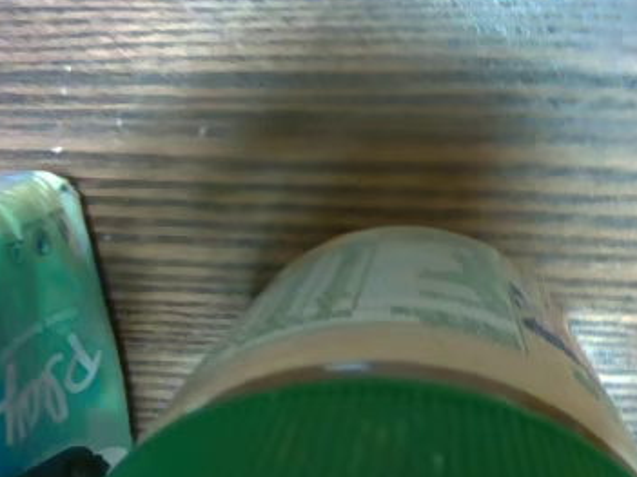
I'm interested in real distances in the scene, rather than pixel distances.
> How far is the spot at <314, 140> located from the spot at <282, 122>? Tell me briefly.
Approximately 0.007 m.
> How far is the spot at <367, 196> located from the spot at <233, 173>? Tell me briefly.
Approximately 0.025 m.
> How far is the spot at <24, 146> located from the spot at <35, 107>? Tell me briefly.
Approximately 0.008 m.
> So how far away from us is the spot at <314, 140> in this picture? Tell me briefly.
The spot at <314, 140> sits about 0.110 m away.
> Relative to the camera, is the spot at <233, 173> nearer than the spot at <4, 303>?
No.
> How far back from the lens is the spot at <282, 122>? Tell me briefly.
0.111 m.
